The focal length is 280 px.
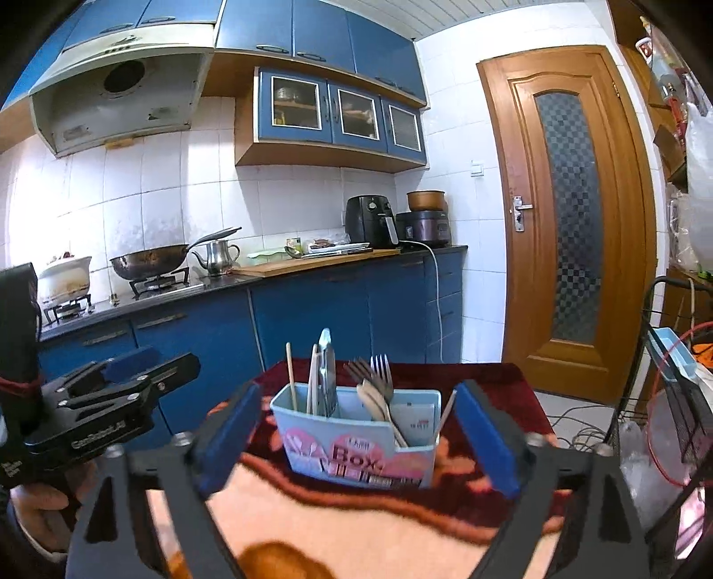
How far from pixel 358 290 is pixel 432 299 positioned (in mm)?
502

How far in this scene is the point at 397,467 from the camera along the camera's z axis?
264 millimetres

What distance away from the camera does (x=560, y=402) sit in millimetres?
1105

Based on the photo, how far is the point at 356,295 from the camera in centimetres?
105.6

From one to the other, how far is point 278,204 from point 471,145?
3.723ft

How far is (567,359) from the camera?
109.1cm

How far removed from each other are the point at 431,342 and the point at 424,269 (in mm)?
405

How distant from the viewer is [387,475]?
0.270 metres

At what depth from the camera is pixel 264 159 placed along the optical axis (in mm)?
1116

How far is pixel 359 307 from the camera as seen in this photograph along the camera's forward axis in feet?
3.522

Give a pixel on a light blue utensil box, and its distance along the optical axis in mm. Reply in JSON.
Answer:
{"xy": [357, 437], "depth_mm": 261}

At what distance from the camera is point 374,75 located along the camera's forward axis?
42.03 inches

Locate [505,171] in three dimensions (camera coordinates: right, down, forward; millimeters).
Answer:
(756, -707, 1121)

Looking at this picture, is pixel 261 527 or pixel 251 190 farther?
pixel 251 190

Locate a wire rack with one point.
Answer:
[669, 383]

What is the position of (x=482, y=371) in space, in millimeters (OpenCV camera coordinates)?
(258, 129, 514)

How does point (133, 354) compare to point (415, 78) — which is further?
point (415, 78)

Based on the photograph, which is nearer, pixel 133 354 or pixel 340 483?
pixel 133 354

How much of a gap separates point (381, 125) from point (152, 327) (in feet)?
4.640

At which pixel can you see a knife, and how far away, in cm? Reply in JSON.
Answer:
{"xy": [328, 372], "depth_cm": 32.2}
